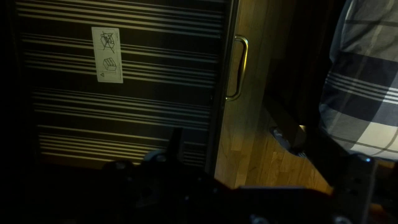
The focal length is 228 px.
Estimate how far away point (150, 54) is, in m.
0.407
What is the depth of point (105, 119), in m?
0.458
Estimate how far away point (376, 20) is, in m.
0.544
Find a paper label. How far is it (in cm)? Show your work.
Location: (107, 55)
Endpoints: (104, 27), (110, 82)
Size in pixels = √((110 − 104)² + (82 − 27)²) = 55 px
Actual size ≈ 9.6 cm
Depth = focal length × actual size / size in pixels = 228 × 9.6 / 55 = 39.8 cm
